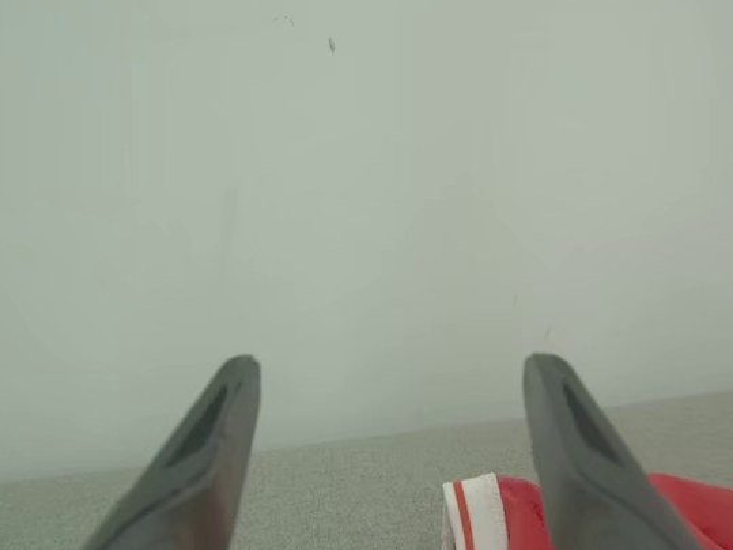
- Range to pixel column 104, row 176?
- 50.2 centimeters
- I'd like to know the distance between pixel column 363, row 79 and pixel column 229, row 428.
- 46.0 centimeters
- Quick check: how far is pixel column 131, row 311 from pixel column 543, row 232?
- 35.1 centimeters
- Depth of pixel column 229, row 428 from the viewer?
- 9.0 centimeters
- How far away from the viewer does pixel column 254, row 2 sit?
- 49.4 centimeters
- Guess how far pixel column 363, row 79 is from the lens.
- 51.8 centimeters
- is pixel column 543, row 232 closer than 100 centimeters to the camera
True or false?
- true
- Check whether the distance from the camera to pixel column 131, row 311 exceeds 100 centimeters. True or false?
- false
